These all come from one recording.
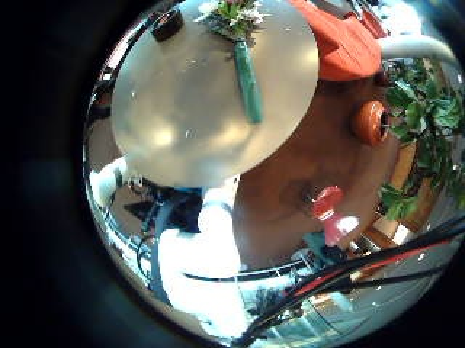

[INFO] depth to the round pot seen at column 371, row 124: 1.11 metres
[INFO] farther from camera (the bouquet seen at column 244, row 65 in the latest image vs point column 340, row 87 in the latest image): Point column 340, row 87 in the latest image
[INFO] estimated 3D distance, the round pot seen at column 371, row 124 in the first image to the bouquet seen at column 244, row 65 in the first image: 1.55 metres
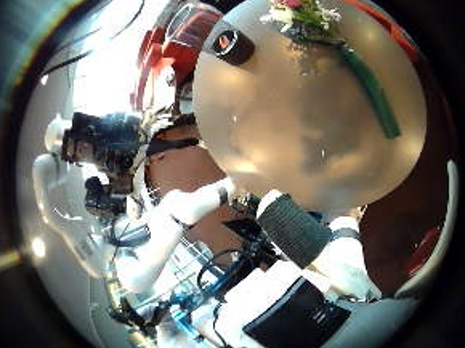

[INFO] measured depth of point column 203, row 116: 0.52 metres
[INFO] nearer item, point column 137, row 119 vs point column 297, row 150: Point column 137, row 119
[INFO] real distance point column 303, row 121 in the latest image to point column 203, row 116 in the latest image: 0.43 metres
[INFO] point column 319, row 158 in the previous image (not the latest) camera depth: 1.45 metres
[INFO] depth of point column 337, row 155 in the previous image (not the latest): 1.59 metres
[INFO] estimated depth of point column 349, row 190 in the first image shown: 2.04 metres
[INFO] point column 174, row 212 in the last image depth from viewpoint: 0.35 metres
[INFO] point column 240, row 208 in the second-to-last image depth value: 1.20 metres
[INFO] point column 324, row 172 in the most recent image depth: 0.27 metres
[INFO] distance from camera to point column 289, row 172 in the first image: 1.33 metres
